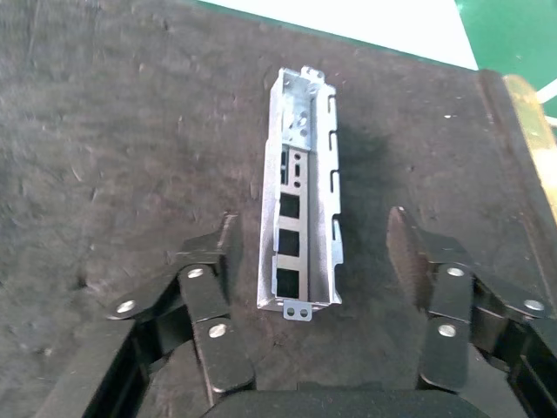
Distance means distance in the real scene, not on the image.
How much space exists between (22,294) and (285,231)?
101 mm

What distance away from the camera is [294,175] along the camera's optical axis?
0.182 metres

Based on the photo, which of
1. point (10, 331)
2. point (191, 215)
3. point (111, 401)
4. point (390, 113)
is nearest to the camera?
point (111, 401)

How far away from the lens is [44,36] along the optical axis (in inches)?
6.66

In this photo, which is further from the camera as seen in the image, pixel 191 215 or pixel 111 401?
pixel 191 215

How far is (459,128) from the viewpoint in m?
0.263

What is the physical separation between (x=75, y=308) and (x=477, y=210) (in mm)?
232

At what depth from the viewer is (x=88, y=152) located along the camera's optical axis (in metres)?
0.160

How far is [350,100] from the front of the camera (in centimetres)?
23.0

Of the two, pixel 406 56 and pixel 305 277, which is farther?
pixel 406 56

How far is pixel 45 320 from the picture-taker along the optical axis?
0.442 feet

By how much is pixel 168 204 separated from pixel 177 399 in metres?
0.077

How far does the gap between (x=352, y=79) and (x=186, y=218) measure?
0.458ft

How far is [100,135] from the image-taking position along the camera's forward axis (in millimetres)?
164

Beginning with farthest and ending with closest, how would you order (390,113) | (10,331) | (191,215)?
(390,113) > (191,215) > (10,331)

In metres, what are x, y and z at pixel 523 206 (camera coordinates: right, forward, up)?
(0.174, 0.260, 0.002)

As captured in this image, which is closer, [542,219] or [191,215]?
[191,215]

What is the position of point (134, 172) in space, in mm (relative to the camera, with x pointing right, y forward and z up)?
(-61, 164, 15)

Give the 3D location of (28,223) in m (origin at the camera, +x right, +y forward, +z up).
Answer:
(-0.093, 0.144, -0.005)

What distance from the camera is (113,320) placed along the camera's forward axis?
0.327 ft

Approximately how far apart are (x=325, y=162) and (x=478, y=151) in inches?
5.80

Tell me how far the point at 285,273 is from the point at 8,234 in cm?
10.5

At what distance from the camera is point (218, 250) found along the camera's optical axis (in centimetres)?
13.2
